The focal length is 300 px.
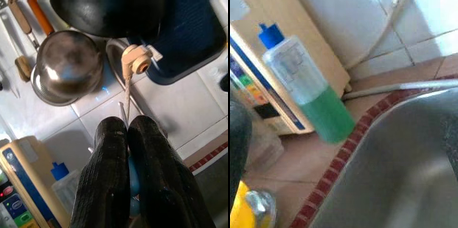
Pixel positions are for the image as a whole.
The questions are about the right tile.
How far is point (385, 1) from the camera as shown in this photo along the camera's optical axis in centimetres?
46.7

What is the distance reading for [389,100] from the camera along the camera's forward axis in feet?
1.57

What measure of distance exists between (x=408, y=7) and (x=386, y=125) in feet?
0.61

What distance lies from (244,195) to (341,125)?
0.17 metres

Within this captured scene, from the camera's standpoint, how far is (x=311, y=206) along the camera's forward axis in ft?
1.23

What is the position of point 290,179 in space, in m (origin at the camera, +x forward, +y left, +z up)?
(0.451, 0.083, -0.099)

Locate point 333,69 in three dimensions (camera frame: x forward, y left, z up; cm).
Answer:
(53.8, 2.1, 8.1)

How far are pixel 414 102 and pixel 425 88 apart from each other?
25 mm

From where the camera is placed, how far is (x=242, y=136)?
0.09 m

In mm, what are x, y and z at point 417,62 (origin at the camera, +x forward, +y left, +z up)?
(515, -124, 89)

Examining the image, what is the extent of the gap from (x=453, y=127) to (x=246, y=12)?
15.74 inches

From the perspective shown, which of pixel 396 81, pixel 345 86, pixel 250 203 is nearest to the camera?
pixel 250 203

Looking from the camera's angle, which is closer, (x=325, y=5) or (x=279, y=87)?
(x=279, y=87)

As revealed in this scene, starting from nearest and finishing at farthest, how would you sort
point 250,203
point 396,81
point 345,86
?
point 250,203, point 396,81, point 345,86

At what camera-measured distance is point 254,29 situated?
0.42 m

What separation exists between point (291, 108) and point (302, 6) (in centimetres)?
18.7

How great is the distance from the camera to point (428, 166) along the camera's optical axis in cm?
49.7

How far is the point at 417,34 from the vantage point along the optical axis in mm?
479

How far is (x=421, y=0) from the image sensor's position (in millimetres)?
439

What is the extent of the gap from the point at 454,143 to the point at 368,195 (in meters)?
0.36

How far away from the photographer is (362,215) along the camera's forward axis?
0.42 metres

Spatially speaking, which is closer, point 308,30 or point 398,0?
point 398,0

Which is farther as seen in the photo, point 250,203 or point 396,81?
point 396,81
